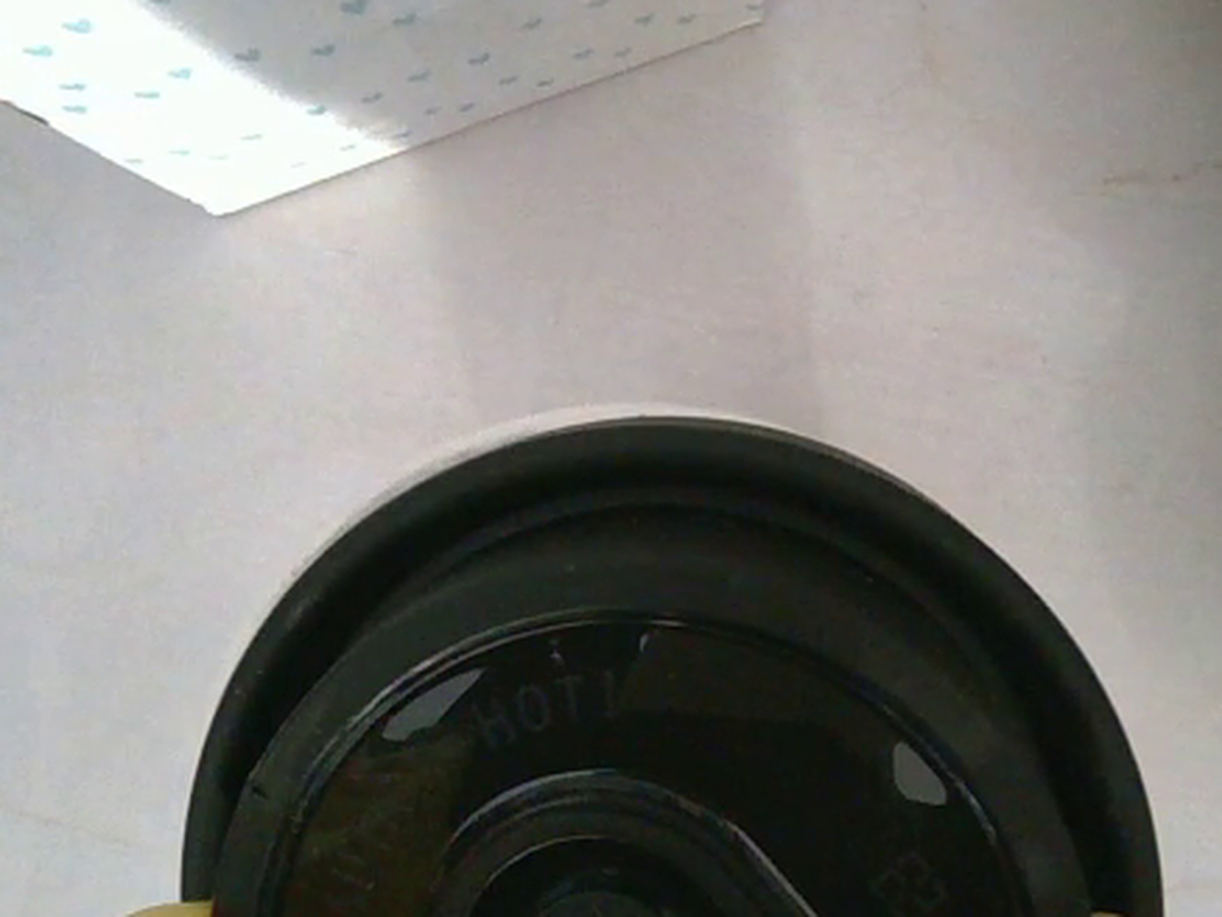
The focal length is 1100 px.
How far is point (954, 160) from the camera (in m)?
0.197
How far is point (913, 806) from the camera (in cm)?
8.2
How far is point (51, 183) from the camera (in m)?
0.215
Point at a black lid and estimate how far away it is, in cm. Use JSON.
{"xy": [658, 789], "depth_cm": 8.3}
